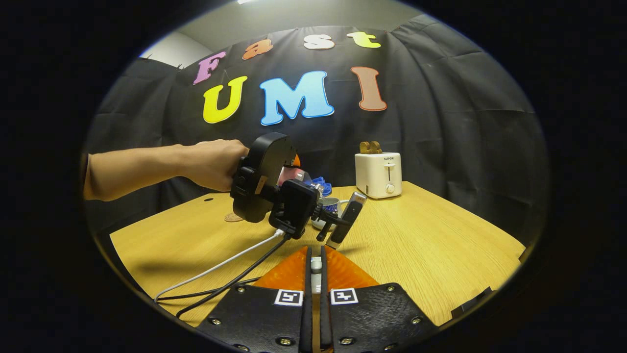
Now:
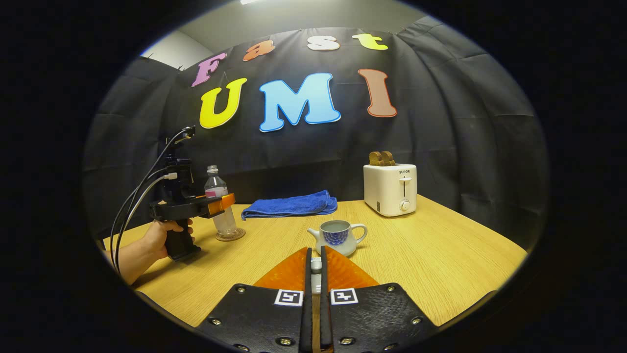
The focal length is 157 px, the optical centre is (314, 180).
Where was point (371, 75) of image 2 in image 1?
[363, 72]
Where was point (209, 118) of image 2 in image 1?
[213, 114]
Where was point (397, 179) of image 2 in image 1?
[382, 165]
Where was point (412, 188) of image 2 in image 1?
[396, 173]
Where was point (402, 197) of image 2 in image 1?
[388, 181]
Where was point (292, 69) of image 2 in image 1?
[289, 68]
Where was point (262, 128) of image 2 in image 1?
[263, 122]
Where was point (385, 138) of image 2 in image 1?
[375, 129]
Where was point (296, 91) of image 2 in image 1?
[293, 88]
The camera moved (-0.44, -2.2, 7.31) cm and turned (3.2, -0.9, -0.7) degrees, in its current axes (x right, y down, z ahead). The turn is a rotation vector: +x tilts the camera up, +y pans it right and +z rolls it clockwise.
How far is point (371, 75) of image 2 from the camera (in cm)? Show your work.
In image 1: (363, 72)
Lens distortion: too large to triangulate
Estimated depth ≈ 56.8 cm
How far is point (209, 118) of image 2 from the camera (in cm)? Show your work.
In image 1: (213, 114)
Lens distortion: too large to triangulate
Estimated depth ≈ 60.9 cm
